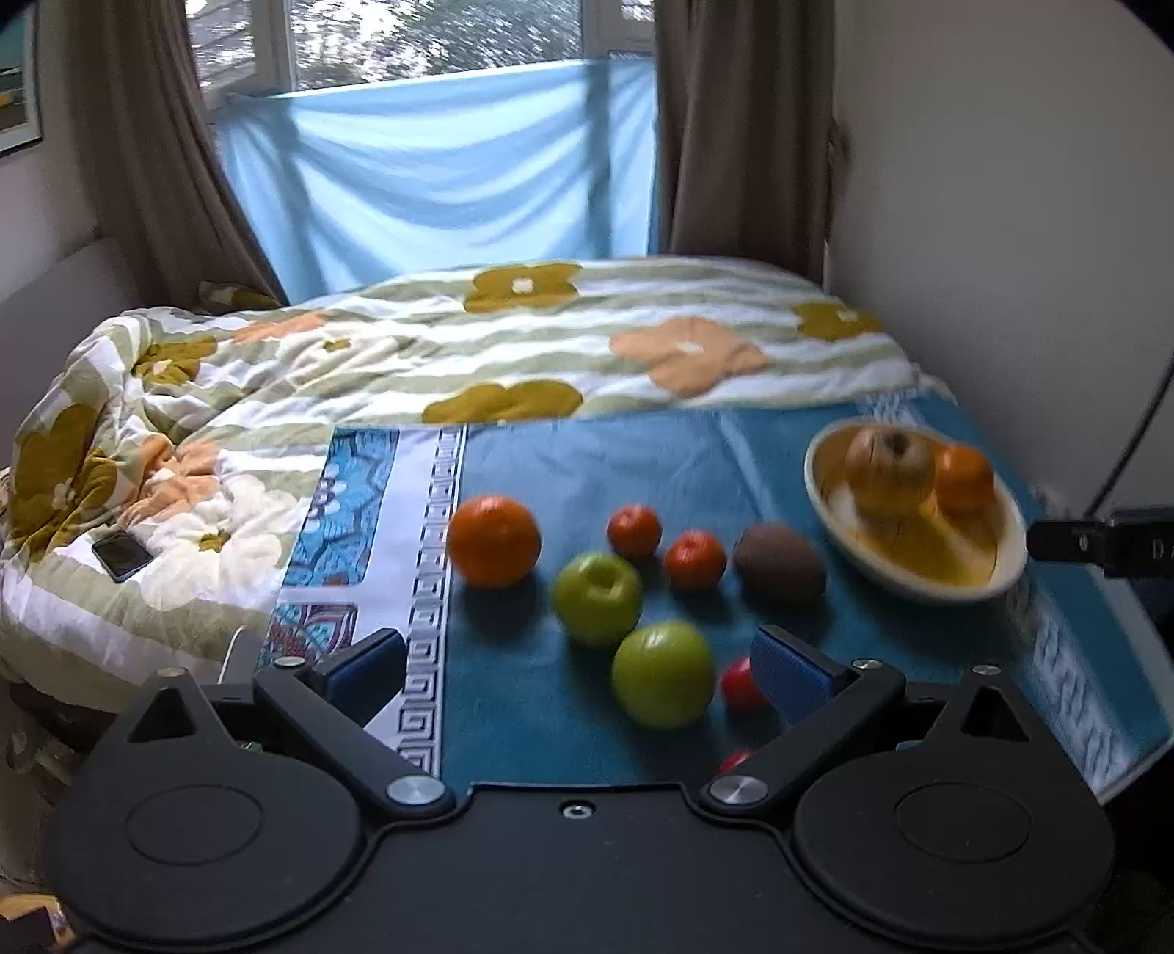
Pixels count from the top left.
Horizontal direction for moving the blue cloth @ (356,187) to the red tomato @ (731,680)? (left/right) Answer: right
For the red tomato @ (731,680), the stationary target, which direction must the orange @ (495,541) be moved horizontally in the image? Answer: right
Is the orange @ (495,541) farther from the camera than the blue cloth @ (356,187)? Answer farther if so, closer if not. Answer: closer
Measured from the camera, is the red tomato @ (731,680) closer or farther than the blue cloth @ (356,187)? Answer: closer
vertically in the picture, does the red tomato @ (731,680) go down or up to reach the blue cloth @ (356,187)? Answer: up
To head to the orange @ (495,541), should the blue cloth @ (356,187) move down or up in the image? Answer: down
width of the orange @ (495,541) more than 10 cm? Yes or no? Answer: No
